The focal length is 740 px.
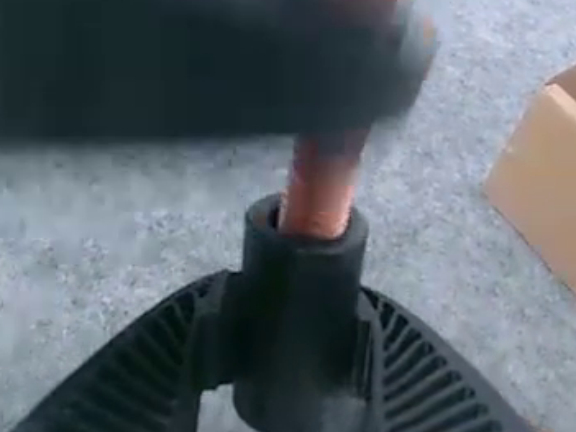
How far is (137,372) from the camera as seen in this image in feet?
0.34

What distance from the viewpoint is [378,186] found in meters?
0.33

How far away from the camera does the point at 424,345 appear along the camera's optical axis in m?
0.11

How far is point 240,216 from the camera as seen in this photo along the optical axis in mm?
307

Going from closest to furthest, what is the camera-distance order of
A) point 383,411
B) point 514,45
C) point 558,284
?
point 383,411 → point 558,284 → point 514,45

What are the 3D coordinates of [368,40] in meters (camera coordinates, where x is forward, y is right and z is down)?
(0.091, 0.010, -0.022)

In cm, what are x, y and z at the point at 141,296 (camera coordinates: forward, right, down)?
(27.6, -5.3, 2.9)

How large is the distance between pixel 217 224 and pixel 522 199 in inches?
5.31

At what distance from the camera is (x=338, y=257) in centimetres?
11.5

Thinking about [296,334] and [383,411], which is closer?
[383,411]

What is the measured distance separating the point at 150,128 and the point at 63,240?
0.21m

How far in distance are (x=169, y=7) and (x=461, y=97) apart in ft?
1.09

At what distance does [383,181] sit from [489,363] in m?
0.09

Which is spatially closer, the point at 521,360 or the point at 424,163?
the point at 521,360

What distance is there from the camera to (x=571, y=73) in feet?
1.03

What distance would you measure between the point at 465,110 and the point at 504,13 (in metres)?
0.11

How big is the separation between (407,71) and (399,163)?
24.9 cm

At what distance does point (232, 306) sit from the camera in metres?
0.12

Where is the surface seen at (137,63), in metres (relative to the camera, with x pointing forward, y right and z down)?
(0.078, -0.016, -0.016)

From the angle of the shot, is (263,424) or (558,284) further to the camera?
(558,284)

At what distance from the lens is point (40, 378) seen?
0.25m

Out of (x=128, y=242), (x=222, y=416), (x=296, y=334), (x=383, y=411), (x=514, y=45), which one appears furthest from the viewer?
(x=514, y=45)

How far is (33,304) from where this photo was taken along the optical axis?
26.5 cm
